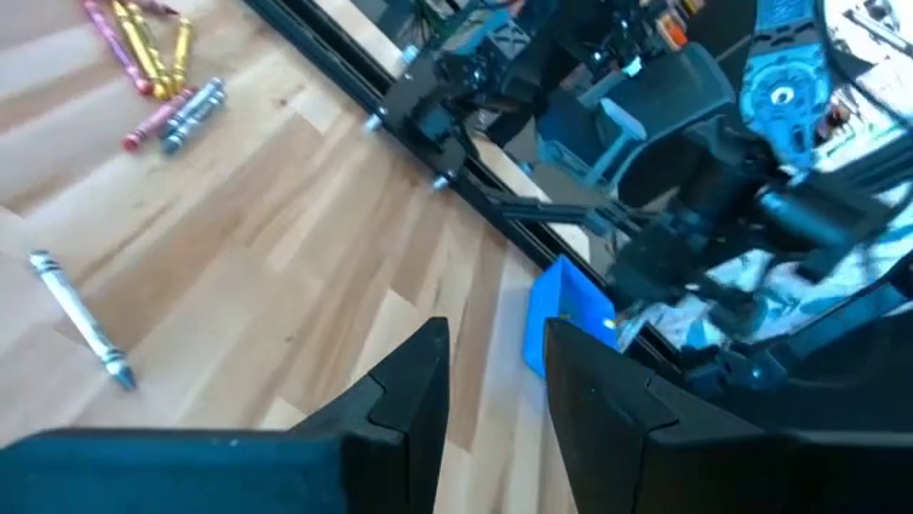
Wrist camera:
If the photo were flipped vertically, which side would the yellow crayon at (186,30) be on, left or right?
Left
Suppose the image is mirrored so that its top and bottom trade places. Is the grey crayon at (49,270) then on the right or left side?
Left
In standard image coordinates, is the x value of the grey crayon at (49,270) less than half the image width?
Yes
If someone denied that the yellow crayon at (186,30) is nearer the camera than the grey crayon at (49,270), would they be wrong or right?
Right
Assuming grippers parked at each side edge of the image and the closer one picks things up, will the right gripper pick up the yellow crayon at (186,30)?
No
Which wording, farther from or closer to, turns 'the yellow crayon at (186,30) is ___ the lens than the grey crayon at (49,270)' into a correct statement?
Farther from
